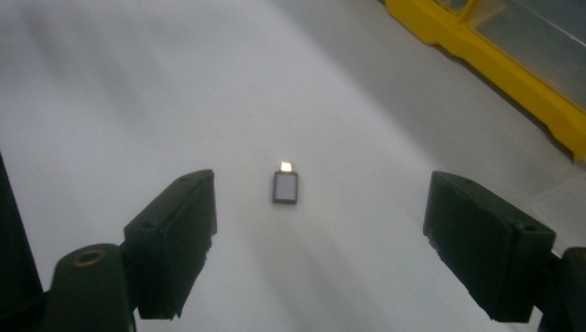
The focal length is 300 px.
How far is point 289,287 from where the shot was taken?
0.522ft

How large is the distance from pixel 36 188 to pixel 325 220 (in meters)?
0.171

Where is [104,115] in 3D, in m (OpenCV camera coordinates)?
(-0.127, -0.034, 0.202)

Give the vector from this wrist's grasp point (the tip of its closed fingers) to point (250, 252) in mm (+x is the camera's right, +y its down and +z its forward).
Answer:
(-32, 41, 54)

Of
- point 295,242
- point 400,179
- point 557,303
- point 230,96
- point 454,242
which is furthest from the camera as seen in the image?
point 230,96

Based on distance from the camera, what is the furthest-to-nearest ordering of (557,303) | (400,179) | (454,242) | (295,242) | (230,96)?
(230,96) → (400,179) → (295,242) → (454,242) → (557,303)

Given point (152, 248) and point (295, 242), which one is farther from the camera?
point (295, 242)

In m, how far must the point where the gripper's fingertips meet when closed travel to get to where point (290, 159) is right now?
0.084

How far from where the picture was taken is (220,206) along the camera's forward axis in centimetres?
17.7

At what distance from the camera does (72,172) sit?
0.181 metres

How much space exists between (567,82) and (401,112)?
0.106 metres

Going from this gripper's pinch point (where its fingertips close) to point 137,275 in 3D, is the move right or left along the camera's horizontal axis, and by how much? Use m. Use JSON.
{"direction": "left", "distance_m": 0.043}

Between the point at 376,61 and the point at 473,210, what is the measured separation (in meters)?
0.193

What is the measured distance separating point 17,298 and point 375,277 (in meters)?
0.182

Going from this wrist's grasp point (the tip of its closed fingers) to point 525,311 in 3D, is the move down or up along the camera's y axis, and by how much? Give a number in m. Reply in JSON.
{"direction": "down", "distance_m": 0.027}

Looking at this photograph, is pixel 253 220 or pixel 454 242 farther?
pixel 253 220

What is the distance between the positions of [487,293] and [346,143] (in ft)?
0.461

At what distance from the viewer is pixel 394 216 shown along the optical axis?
0.595 feet

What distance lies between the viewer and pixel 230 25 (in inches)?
9.92

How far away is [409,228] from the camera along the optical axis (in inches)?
7.02

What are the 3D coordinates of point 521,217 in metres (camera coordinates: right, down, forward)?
(0.053, 0.012, 0.069)

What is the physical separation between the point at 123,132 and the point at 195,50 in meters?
0.086

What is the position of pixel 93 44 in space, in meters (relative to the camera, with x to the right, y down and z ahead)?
(-0.155, -0.094, 0.232)

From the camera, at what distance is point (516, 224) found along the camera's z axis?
2.58 inches

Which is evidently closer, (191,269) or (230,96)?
(191,269)

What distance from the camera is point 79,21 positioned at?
24.3 centimetres

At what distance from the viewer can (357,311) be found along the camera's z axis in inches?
6.12
